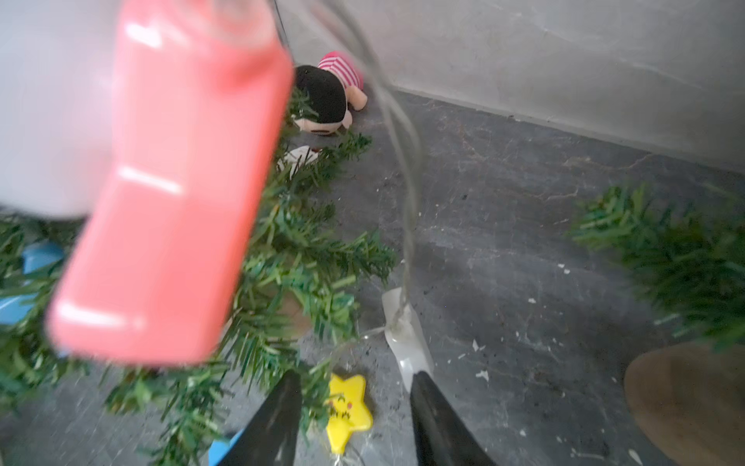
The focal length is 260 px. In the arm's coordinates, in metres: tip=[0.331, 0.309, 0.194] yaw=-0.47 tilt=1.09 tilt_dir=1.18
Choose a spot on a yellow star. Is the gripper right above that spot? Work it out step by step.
Yellow star: at (350, 419)
Where the gripper would land: (389, 413)
Offset right in the image ≈ -0.035 m
Offset up in the image ≈ -0.004 m
Image right, in the arm's axes = (cos(yaw), sin(yaw)) = (cos(-0.47), sin(-0.47)) = (0.892, -0.453)
Image up, in the arm's axes = (-sin(yaw), cos(yaw)) = (0.453, 0.892)
Move = offset right × image right + offset up × image up = -0.035 × (0.892, -0.453) + (-0.004) × (0.453, 0.892) = (-0.033, 0.012) m
Goal = tip + move = (0.331, 0.309) + (-0.033, 0.012) = (0.298, 0.321) m
Length of the move = √((-0.033)² + 0.012²) = 0.035 m
Lined up (within 0.02 m)? 0.035 ≥ 0.02, so no
